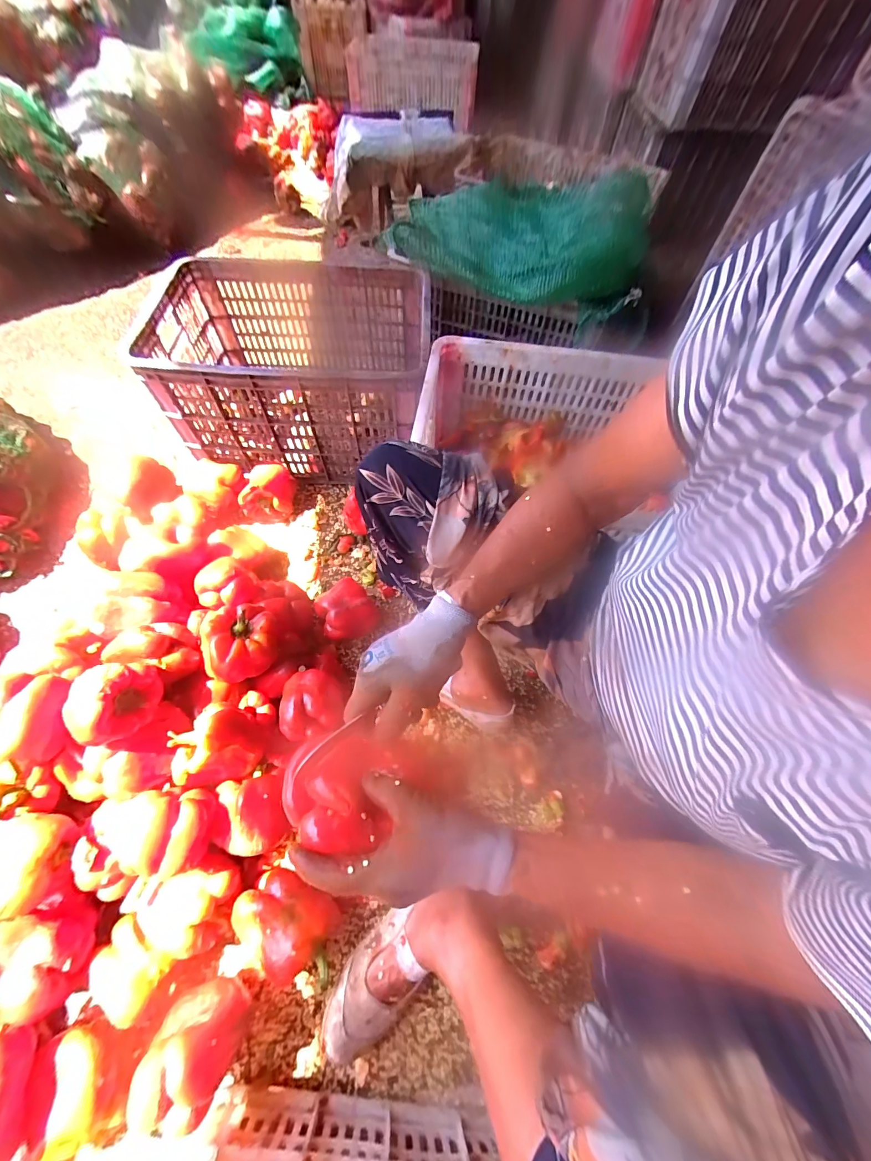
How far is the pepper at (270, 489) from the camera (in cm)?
84.1
